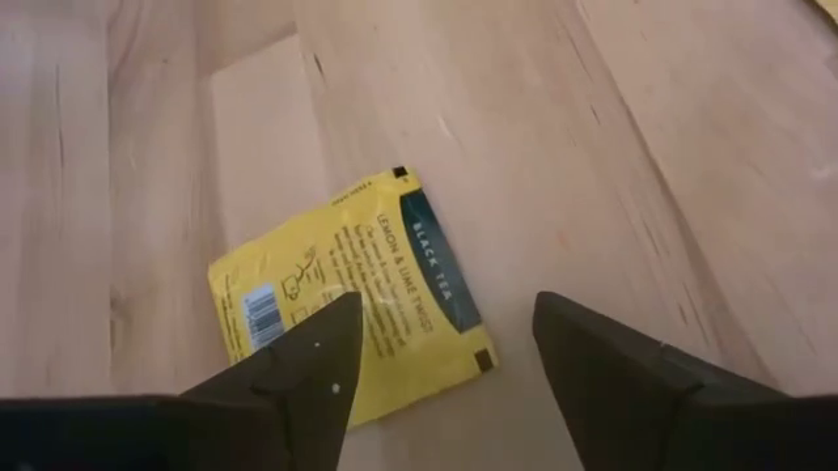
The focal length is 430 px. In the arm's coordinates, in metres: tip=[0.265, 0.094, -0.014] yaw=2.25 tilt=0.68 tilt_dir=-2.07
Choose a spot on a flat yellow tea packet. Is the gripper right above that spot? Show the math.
Flat yellow tea packet: pixel (403, 343)
Spot straight below the gripper: (457, 310)
Offset right in the image ≈ -0.014 m
Offset up in the image ≈ -0.008 m
Image right, in the arm's axes = (cos(yaw), sin(yaw)) = (cos(2.25), sin(2.25)) = (-0.628, 0.778)
Image up, in the arm's axes = (-sin(yaw), cos(yaw)) = (-0.778, -0.628)
Move = offset right · image right + offset up · image up = -0.014 · (-0.628, 0.778) + (-0.008) · (-0.778, -0.628) = (0.015, -0.006) m
New position = tip + move = (0.265, 0.094) + (0.015, -0.006) = (0.280, 0.088) m
Length of the move = √(0.015² + (-0.006)²) = 0.016 m
Lined up (within 0.02 m)? 0.016 < 0.02, so yes
